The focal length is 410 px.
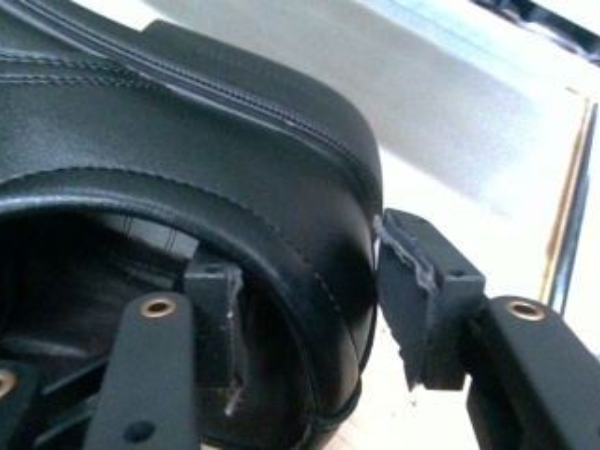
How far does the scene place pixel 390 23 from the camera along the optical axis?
309 mm

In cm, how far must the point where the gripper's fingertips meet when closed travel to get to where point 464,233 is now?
12.9

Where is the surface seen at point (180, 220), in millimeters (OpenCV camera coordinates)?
(-23, -1, 79)

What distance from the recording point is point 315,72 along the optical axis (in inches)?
10.02

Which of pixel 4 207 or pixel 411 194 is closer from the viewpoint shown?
pixel 4 207

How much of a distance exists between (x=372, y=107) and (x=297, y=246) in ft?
0.603

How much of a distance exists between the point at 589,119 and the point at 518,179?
0.106 meters

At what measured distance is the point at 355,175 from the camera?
12.3cm

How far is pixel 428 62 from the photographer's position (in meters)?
0.292

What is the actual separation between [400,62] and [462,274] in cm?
24.1

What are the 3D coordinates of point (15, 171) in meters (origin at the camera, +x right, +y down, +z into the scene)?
(-0.057, -0.011, 0.078)

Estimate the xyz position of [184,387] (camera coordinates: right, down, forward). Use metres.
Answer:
(-0.015, 0.022, 0.054)

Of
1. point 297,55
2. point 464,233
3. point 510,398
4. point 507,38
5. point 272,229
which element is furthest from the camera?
point 507,38

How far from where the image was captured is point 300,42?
268 mm

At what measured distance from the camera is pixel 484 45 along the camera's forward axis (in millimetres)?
325

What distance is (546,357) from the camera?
63 mm

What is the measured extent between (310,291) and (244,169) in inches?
1.23

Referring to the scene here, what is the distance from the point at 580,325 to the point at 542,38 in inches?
10.42

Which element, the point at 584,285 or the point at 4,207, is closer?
the point at 4,207

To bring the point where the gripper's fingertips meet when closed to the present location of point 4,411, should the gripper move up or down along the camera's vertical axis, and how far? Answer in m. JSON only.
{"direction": "down", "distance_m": 0.018}

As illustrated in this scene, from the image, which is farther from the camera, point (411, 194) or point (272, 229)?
point (411, 194)

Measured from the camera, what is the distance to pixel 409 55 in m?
0.292

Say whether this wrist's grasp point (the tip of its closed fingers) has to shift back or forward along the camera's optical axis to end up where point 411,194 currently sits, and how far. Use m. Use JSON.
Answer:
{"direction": "forward", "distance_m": 0.106}

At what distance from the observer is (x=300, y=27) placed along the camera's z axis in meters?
0.277

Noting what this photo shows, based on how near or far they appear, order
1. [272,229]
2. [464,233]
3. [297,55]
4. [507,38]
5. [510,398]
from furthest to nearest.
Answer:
[507,38]
[297,55]
[464,233]
[272,229]
[510,398]

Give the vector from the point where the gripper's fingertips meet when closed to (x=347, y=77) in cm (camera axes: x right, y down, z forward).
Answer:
(2.8, -10.0, 14.8)

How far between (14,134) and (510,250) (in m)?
0.217
